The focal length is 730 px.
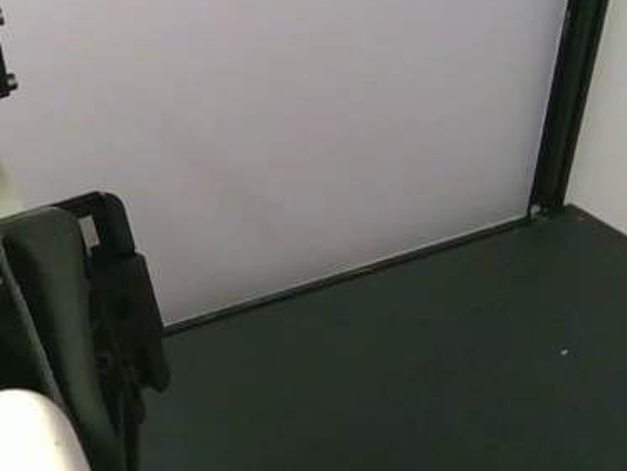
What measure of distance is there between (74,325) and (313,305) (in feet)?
2.055

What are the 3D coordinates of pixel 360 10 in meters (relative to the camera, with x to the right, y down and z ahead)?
(0.043, -0.222, 0.758)

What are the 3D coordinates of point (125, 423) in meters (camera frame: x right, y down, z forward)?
(-0.051, 0.051, 0.191)

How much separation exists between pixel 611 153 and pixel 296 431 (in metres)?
0.517

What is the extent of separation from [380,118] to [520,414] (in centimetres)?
34.7

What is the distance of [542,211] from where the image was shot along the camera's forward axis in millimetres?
997

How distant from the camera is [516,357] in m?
0.717

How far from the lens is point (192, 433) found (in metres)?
0.623

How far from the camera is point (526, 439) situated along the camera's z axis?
630 mm

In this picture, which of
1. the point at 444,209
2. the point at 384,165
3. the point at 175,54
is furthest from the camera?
the point at 444,209

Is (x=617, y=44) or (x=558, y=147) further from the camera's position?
(x=558, y=147)

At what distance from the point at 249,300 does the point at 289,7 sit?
1.091 feet

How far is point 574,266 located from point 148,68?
19.55 inches

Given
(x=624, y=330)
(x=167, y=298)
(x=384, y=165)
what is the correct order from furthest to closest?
(x=384, y=165)
(x=167, y=298)
(x=624, y=330)

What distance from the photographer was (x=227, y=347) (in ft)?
2.367

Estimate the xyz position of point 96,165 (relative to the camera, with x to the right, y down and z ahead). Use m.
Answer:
(-0.211, -0.069, 0.692)

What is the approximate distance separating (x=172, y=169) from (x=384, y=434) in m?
0.328

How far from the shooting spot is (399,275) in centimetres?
83.0

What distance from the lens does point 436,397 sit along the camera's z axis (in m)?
0.670

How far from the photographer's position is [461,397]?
0.669 meters

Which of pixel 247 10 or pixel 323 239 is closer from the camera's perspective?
pixel 247 10

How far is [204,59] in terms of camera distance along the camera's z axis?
0.698m

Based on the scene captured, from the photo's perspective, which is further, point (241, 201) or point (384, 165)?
point (384, 165)
